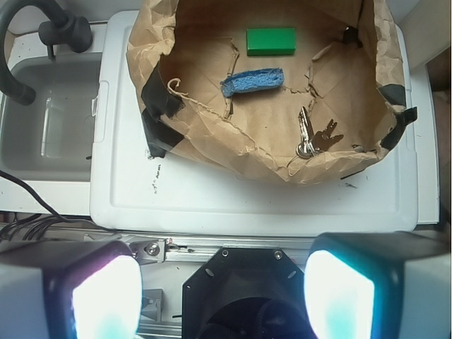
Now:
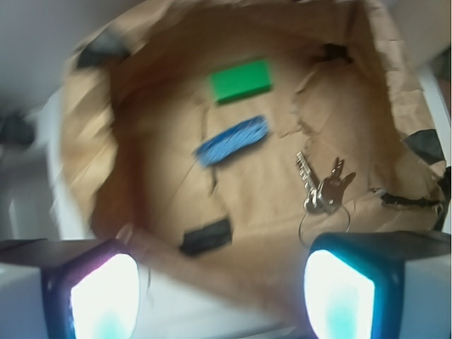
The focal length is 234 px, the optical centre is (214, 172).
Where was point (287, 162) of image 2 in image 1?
[292, 113]
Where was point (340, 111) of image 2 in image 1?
[344, 85]
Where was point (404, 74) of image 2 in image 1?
[389, 44]
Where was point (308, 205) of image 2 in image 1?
[300, 150]
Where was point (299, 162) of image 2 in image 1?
[302, 114]
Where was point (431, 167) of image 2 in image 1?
[392, 106]
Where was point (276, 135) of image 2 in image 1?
[288, 91]
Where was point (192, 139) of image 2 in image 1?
[222, 74]
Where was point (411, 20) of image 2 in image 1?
[417, 28]
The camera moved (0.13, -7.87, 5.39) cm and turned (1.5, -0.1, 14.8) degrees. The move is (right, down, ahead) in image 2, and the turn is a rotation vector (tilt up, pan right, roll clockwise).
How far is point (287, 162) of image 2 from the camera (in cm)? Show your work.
Match in image 1: (292, 113)
Lens distortion: small
With the camera's turn undone = (292, 113) rotated by (-1.5, 0.1, -14.8) degrees = (275, 102)
Parallax in y = 102 - 162 = -60 px
Pixels from centre = 102 - 172 = -70 px
Depth = (focal length * move down - pixels from centre * move ahead) / parallax = (234 * (-7.87) - (-70) * 5.39) / (-60) = (-1841.58 - (-377.3)) / (-60) = -1464.28 / (-60) = 24.4 cm
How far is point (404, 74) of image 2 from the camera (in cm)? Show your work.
Match in image 1: (389, 44)
Lens distortion: too large to triangulate
Estimated depth ~ 13.1 cm
